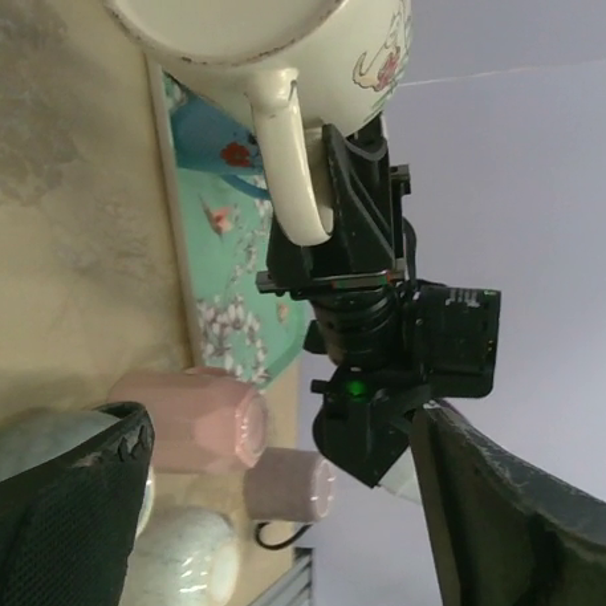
The cream mug @ (x=293, y=62) within 2 inches of the fingers' ends? Answer yes or no.
=> No.
how far in front of the tool tip is the blue mug @ (x=215, y=145), along the approach
[inches] No need to be exact. Write numbers in words.
=> Fourteen inches.
Would you say the blue mug @ (x=215, y=145) is left or right of the gripper?
=> Left.
